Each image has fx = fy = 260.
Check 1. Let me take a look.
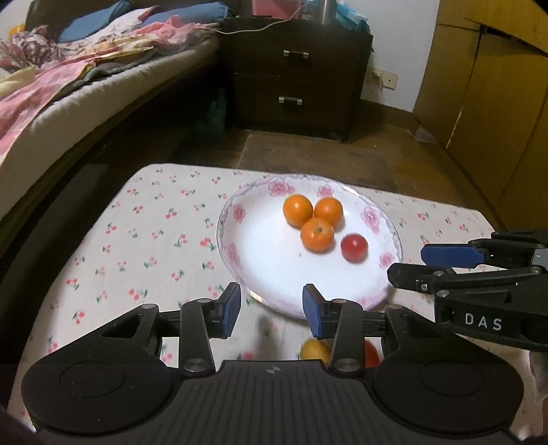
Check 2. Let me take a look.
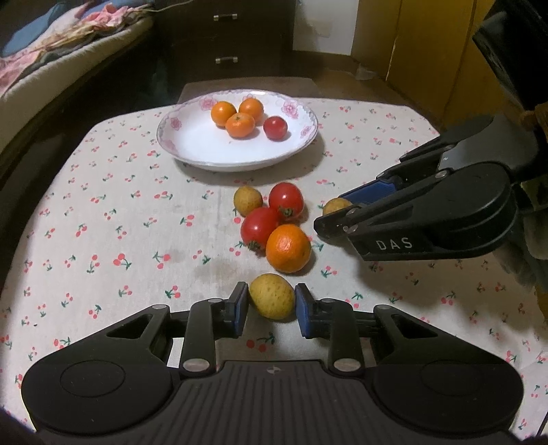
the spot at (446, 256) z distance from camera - 8.7 centimetres.
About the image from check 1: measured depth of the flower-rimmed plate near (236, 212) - 26.2 centimetres.
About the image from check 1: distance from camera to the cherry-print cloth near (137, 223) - 27.0 centimetres.
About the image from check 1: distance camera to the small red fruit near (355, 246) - 24.1 centimetres.
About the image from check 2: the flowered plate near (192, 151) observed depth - 26.6 centimetres.
